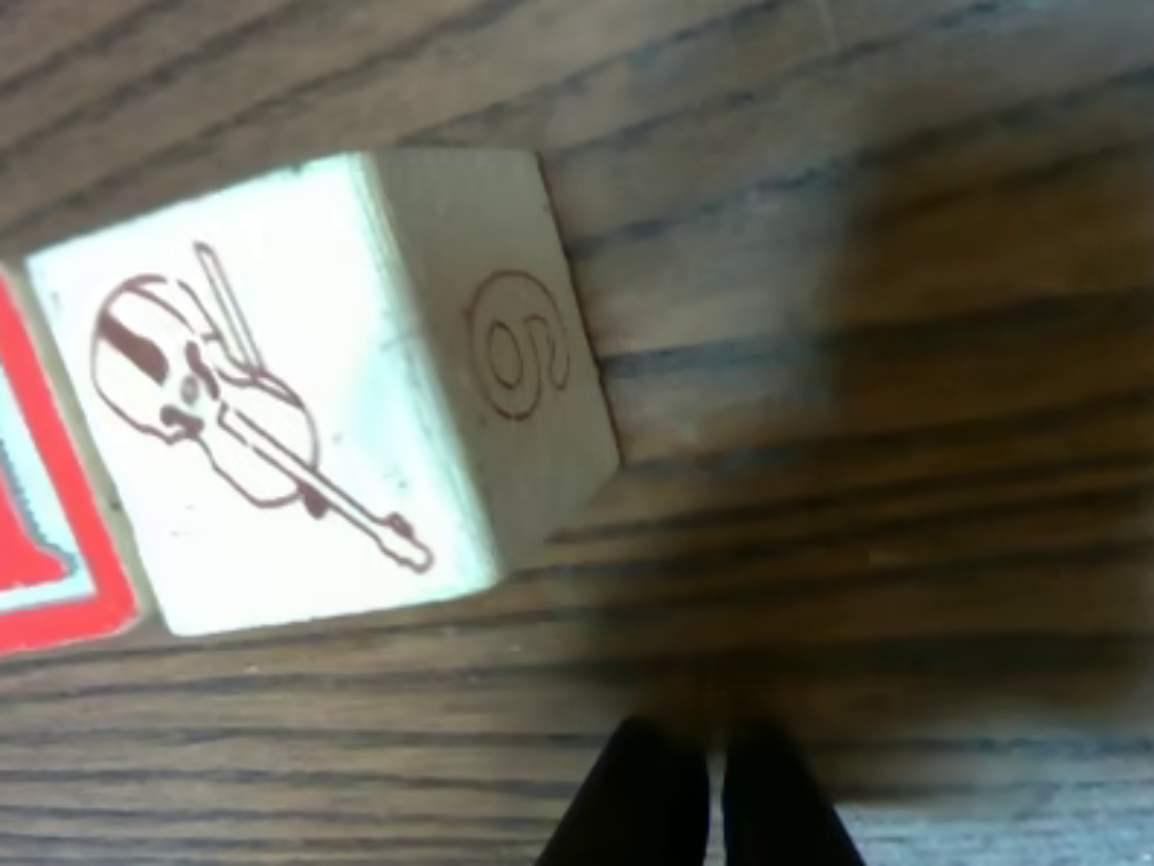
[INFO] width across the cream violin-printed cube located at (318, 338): 0.039 metres
